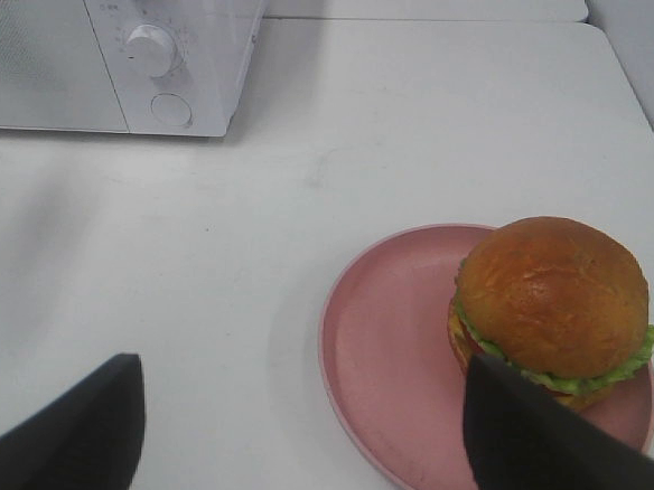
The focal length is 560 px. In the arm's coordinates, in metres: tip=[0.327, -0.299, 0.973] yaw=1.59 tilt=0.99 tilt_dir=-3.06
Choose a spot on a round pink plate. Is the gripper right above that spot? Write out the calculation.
Round pink plate: pixel (384, 370)
Where the gripper would land: below the image
Offset right in the image ≈ 0.037 m
Offset up in the image ≈ 0.105 m
Image right, in the arm's axes = (cos(yaw), sin(yaw)) = (cos(1.59), sin(1.59)) = (-0.019, 1.000)
Image up, in the arm's axes = (-sin(yaw), cos(yaw)) = (-1.000, -0.019)
Move = offset right * image right + offset up * image up = 0.037 * (-0.019, 1.000) + 0.105 * (-1.000, -0.019) = (-0.106, 0.035) m
Target = tip + move = (0.327, -0.299) + (-0.106, 0.035) = (0.221, -0.264) m
Length of the move = sqrt((-0.106)^2 + 0.035^2) = 0.112 m
Lined up (within 0.02 m)? 0.112 >= 0.02, so no
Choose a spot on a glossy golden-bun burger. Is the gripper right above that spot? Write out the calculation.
Glossy golden-bun burger: pixel (552, 308)
Where the gripper would land: below the image
Offset right in the image ≈ 0.122 m
Offset up in the image ≈ 0.103 m
Image right, in the arm's axes = (cos(yaw), sin(yaw)) = (cos(1.59), sin(1.59)) = (-0.019, 1.000)
Image up, in the arm's axes = (-sin(yaw), cos(yaw)) = (-1.000, -0.019)
Move = offset right * image right + offset up * image up = 0.122 * (-0.019, 1.000) + 0.103 * (-1.000, -0.019) = (-0.105, 0.120) m
Target = tip + move = (0.327, -0.299) + (-0.105, 0.120) = (0.222, -0.179) m
Length of the move = sqrt((-0.105)^2 + 0.120^2) = 0.159 m
Lined up (within 0.02 m)? 0.159 >= 0.02, so no
